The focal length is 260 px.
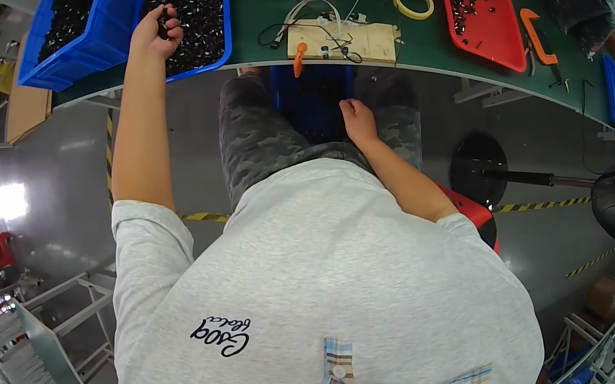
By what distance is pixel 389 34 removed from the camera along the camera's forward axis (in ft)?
1.302

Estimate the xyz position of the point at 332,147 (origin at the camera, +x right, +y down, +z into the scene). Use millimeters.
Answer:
(58, -102, 582)

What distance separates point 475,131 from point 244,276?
4.599 ft

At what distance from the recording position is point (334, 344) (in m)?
0.189

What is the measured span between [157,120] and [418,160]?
0.588 metres

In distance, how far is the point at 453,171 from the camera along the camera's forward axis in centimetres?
124.6

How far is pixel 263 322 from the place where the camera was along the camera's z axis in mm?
214

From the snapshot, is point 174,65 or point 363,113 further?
point 363,113

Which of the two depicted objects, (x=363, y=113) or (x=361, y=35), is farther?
(x=363, y=113)

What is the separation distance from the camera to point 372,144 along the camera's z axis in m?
0.518

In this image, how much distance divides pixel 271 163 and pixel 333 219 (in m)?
0.256

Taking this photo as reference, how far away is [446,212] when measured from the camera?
0.386 m

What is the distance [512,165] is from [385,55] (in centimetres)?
129.7

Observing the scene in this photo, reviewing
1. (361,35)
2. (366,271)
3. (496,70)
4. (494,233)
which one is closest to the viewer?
(366,271)

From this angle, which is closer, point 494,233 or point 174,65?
point 174,65

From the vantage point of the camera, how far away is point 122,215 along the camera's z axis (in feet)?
0.886

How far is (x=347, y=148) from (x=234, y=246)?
388 millimetres

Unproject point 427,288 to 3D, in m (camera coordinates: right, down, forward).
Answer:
(0.122, 0.099, 0.226)

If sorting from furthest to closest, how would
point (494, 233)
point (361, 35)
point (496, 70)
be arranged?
1. point (494, 233)
2. point (496, 70)
3. point (361, 35)

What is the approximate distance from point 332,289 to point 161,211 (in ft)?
0.790

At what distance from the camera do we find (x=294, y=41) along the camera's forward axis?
406mm

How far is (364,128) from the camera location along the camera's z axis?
54.9 cm

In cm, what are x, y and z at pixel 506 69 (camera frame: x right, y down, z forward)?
(51.7, -30.1, 44.3)
